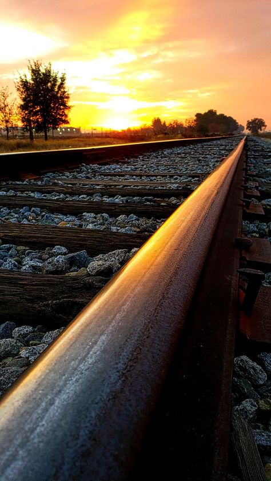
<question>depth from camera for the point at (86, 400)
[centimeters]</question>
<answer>Close to 79.5 cm.</answer>
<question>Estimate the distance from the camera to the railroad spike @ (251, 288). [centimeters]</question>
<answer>That's 82.0 cm.</answer>
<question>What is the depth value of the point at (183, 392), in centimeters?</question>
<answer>80.4 cm.</answer>
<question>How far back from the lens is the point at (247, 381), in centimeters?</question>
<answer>Estimated at 82.0 cm.</answer>
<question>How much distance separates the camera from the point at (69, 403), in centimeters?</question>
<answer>Its depth is about 79.5 cm.</answer>
